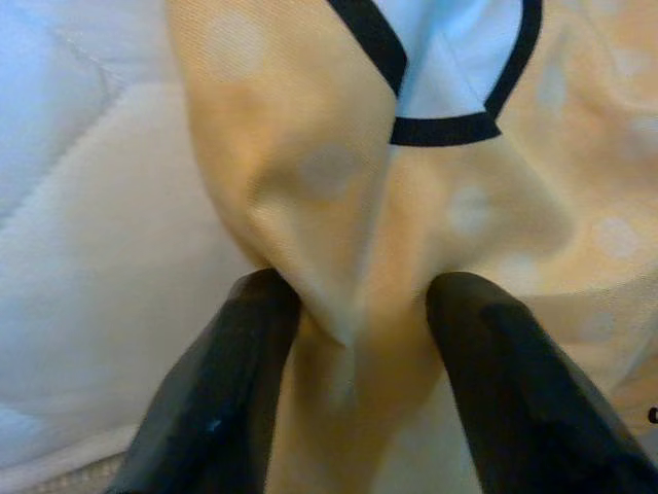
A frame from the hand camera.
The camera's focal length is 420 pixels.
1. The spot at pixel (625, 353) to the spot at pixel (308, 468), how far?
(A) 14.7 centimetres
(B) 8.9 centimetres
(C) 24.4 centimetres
(B)
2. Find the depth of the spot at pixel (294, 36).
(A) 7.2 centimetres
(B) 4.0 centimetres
(A)
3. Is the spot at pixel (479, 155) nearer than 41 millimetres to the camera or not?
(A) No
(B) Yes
(A)
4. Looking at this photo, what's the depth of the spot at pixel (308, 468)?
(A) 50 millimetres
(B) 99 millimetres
(B)
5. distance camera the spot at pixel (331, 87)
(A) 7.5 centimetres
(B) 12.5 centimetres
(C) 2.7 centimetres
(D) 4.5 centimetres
(A)
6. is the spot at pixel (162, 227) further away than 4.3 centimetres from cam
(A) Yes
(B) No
(A)
